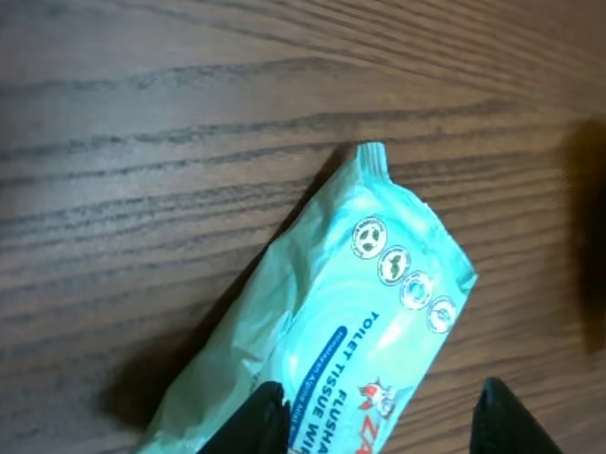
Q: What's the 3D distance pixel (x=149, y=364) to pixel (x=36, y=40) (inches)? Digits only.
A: 3.6
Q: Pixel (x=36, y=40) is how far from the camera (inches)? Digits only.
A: 5.1
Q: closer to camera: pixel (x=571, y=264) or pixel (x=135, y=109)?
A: pixel (x=135, y=109)
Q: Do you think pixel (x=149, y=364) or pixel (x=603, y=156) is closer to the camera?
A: pixel (x=149, y=364)
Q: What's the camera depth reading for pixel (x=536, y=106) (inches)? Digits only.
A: 9.1
